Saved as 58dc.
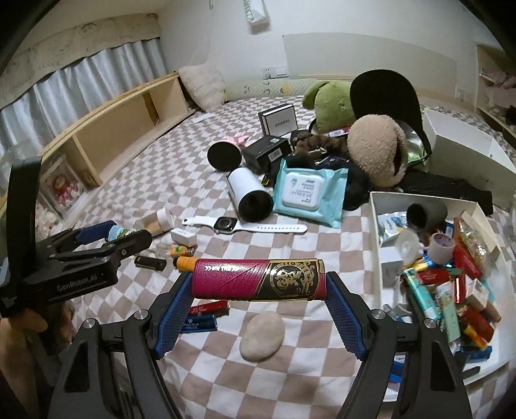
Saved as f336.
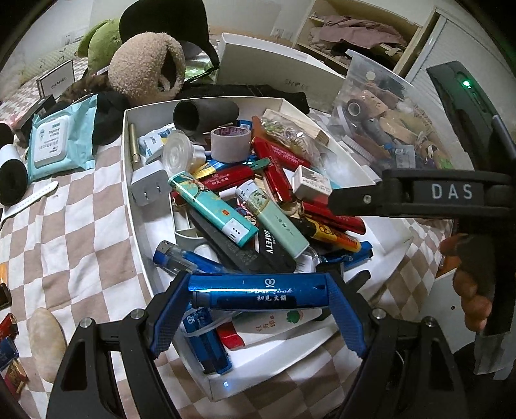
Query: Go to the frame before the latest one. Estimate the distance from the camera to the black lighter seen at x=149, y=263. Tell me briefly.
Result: It's roughly 33.6cm from the lens.
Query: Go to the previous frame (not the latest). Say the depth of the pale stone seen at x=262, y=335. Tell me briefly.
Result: The pale stone seen at x=262, y=335 sits about 20.9cm away.
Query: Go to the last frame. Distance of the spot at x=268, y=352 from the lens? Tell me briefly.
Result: 13.2cm.
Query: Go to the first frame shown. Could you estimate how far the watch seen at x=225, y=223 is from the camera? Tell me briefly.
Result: That's 37.9cm.
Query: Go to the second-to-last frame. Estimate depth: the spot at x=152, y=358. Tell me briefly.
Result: Its depth is about 5.1cm.
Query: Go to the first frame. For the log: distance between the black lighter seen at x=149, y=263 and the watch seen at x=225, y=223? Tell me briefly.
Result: About 17.0cm apart.
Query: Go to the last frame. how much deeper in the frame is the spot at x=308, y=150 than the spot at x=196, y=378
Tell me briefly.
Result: That's about 14.9cm.
